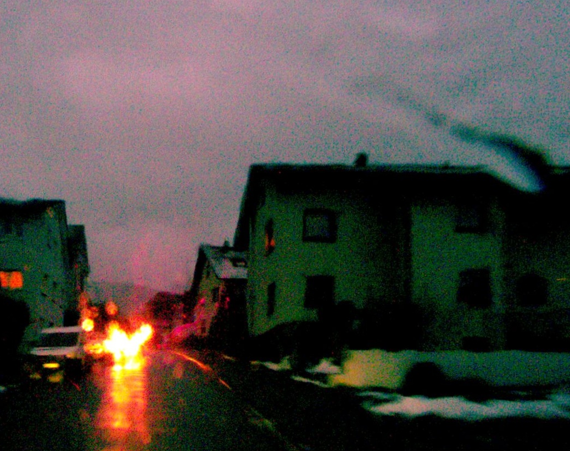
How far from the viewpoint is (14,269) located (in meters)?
28.6

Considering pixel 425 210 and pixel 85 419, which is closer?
pixel 85 419

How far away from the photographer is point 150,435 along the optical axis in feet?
23.3

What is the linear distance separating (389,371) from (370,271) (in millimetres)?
9224

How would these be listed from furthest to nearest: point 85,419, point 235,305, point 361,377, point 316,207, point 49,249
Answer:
point 235,305, point 49,249, point 316,207, point 361,377, point 85,419

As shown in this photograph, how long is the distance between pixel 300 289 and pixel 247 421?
14.2 meters

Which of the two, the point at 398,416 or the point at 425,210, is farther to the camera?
the point at 425,210

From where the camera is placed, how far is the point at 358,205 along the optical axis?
2396 cm

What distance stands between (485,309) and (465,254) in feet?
7.16

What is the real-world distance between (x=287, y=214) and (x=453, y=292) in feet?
22.9

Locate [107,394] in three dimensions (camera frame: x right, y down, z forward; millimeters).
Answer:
(-4224, 3938, 11978)

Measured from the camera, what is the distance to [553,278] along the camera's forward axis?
2493 cm

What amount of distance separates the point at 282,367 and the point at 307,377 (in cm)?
460

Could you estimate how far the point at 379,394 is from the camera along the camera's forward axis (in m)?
11.6

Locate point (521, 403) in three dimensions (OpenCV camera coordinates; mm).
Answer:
(3903, 2997, 9763)

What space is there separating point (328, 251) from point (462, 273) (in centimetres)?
614

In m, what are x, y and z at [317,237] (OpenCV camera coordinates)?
(1.24, 0.54, 23.39)

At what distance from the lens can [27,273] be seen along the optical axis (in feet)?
93.9

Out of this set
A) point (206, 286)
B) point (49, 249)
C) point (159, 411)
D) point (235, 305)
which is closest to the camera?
point (159, 411)

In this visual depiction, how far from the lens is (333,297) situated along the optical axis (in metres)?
23.0

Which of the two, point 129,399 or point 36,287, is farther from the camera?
point 36,287

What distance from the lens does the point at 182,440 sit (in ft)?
22.9

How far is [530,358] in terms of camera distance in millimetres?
14930
